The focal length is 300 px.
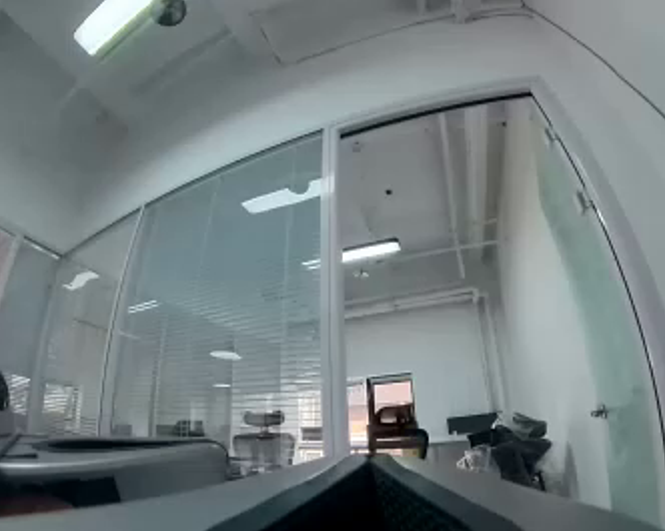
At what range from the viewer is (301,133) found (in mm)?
1415

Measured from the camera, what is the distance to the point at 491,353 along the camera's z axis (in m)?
3.886

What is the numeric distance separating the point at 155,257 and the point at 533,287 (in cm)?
295.4

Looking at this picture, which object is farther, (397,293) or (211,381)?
(397,293)

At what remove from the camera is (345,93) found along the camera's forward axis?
1438 millimetres

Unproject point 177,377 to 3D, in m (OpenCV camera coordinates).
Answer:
(-0.647, 0.439, 1.131)

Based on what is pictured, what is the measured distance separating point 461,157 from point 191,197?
2.601 meters

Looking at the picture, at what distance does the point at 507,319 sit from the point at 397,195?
2.319 meters

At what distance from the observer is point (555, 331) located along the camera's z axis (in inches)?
76.69

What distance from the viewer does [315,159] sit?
129.6 cm

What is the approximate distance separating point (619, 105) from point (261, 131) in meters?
1.627

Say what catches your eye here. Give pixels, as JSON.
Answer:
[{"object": "door", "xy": [619, 351]}]

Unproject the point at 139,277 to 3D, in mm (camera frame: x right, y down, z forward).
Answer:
(-1045, 41, 1523)

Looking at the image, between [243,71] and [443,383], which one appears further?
[443,383]

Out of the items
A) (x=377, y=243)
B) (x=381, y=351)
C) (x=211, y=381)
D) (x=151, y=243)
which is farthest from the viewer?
(x=381, y=351)

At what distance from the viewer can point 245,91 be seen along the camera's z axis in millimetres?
1843

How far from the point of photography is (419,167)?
319.7cm

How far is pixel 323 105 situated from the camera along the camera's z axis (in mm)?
1456
